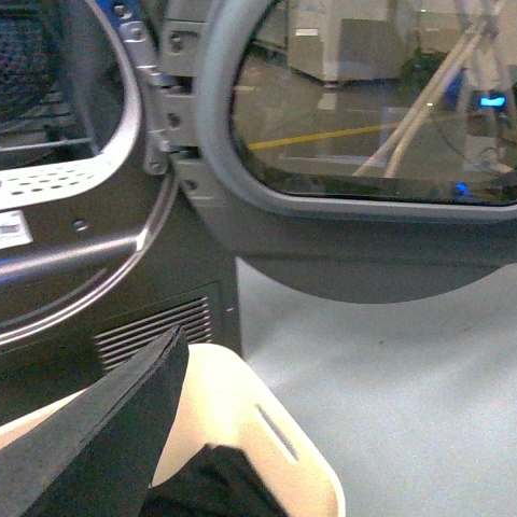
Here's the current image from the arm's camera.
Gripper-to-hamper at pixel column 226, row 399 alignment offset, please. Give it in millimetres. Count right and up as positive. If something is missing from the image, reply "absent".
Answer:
(-117, -323)
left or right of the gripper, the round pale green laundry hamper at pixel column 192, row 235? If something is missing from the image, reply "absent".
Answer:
absent
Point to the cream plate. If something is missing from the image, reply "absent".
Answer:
absent
